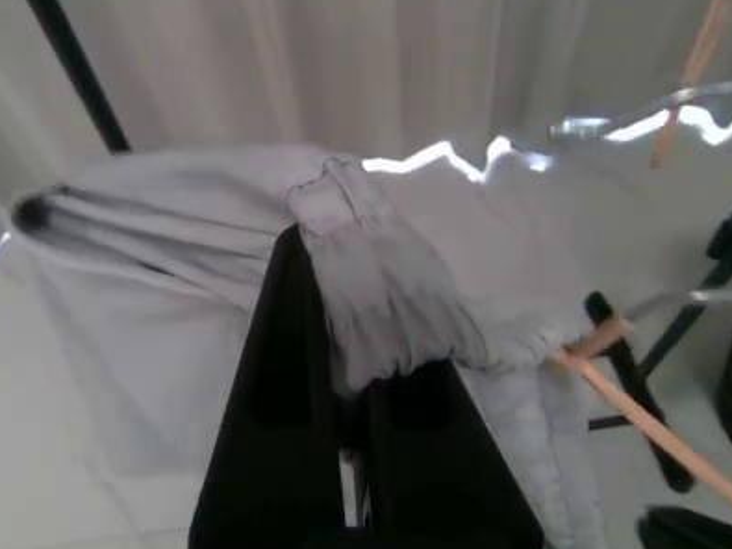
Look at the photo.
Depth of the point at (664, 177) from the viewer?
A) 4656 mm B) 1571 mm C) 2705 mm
B)
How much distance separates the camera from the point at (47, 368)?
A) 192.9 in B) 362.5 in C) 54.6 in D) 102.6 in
C)
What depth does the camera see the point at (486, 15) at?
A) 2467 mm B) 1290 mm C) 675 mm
B)
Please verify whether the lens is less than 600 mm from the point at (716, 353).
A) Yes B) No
B)
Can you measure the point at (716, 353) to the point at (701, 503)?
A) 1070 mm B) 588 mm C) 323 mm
C)
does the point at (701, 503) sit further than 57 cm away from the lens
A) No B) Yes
B)
